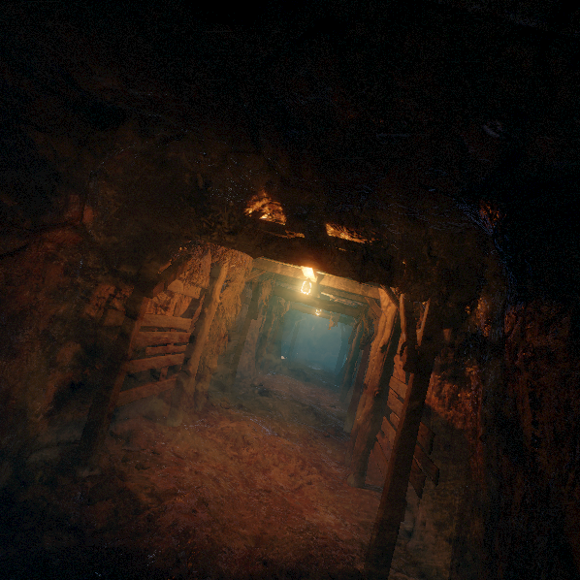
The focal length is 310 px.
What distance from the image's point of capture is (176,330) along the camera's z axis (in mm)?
6522

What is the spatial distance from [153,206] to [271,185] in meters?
1.70

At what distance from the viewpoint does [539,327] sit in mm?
2527

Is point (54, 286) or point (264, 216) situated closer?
point (54, 286)

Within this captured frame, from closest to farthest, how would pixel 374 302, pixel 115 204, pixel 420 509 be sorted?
1. pixel 115 204
2. pixel 420 509
3. pixel 374 302

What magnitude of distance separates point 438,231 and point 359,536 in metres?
4.73

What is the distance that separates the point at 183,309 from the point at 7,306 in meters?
3.82

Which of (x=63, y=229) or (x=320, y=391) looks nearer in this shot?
(x=63, y=229)

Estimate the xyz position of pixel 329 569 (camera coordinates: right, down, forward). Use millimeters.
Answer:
(469, 3321, 3664)

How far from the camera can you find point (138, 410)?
6755mm

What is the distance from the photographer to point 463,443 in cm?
395

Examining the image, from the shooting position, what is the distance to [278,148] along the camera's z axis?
3.13 m

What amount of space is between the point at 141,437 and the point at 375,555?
14.0ft

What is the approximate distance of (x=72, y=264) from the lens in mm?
3899

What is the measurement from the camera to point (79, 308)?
4.35 meters

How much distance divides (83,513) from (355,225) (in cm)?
502

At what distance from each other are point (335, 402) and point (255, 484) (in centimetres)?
836

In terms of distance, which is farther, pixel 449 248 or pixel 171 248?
pixel 171 248

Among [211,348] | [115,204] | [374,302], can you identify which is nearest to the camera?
[115,204]

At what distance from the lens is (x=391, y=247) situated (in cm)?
465

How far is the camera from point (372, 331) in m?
9.43

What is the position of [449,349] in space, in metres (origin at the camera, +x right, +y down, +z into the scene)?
(2.34, 0.87, 4.48)

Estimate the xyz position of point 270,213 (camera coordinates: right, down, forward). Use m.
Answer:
(-0.32, -1.24, 5.06)
